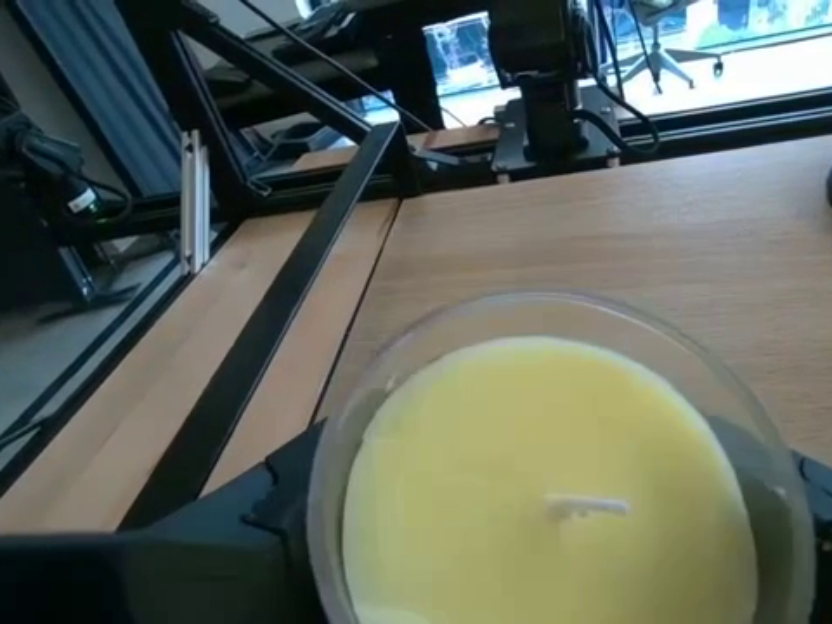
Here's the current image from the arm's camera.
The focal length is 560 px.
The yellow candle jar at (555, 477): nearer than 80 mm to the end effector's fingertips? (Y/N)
Y

